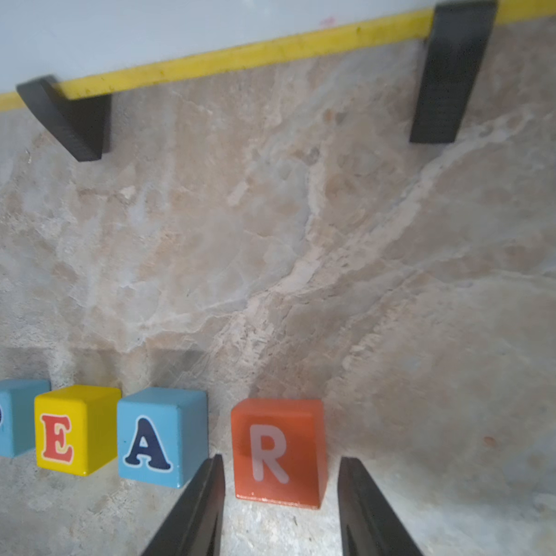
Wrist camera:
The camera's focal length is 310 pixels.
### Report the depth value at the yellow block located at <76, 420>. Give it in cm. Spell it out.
thirteen centimetres

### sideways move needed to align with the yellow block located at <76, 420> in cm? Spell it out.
nine centimetres to the left

